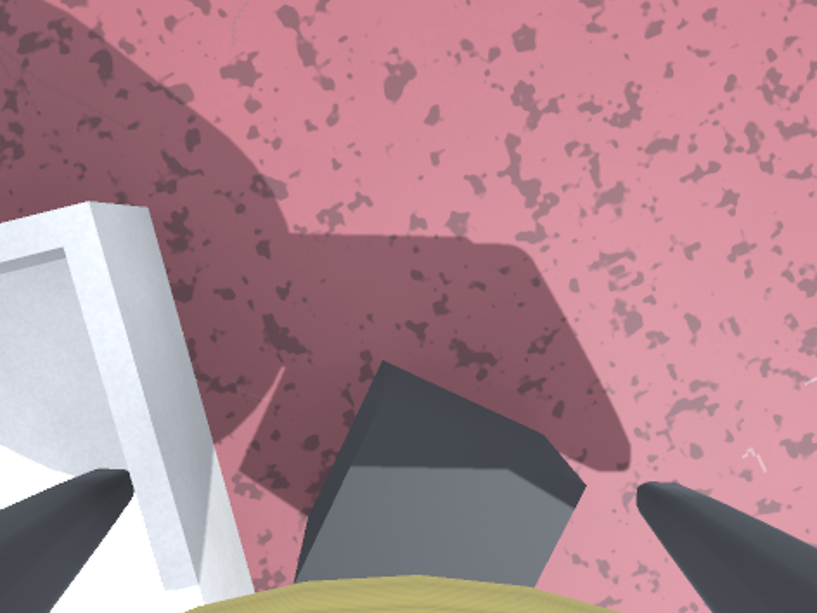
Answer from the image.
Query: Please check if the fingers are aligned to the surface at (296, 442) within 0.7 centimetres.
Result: nope
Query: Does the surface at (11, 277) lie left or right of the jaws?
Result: left
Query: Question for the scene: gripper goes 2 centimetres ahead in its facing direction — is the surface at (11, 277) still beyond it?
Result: nope
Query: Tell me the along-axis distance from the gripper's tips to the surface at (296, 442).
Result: ~0.013 metres
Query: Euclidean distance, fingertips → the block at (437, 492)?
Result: ~0.023 metres
